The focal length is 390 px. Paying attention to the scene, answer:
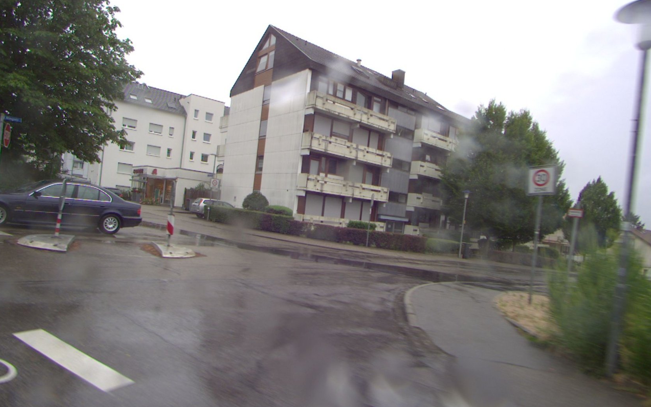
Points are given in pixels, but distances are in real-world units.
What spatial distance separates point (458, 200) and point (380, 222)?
244 inches

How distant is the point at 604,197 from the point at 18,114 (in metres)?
57.0

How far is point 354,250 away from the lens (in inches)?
779

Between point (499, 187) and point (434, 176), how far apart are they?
732 centimetres

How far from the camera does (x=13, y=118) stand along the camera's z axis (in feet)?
54.1

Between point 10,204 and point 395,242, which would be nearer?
point 10,204

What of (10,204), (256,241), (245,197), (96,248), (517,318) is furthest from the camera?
(245,197)

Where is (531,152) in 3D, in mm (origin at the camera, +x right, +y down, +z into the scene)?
(15784, -3732, 30598)

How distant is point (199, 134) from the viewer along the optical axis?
54317mm

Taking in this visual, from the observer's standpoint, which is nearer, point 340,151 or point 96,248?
point 96,248

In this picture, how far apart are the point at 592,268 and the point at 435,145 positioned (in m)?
31.1

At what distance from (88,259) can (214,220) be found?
19.8 m

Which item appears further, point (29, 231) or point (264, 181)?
point (264, 181)

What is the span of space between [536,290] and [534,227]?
21362 mm

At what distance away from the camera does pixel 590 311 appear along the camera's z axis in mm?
4754

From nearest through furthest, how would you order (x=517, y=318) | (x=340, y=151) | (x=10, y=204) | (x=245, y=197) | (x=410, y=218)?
(x=517, y=318)
(x=10, y=204)
(x=340, y=151)
(x=245, y=197)
(x=410, y=218)

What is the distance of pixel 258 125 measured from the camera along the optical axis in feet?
104

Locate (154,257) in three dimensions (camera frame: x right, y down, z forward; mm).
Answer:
(-3942, 1187, 8714)

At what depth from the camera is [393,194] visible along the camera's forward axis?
35.9m

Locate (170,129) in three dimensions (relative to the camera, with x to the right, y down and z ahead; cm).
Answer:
(-2163, -992, 5334)

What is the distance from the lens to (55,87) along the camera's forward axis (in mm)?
17246

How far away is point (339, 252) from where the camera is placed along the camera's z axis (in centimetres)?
1758

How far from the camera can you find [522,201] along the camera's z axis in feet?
97.8
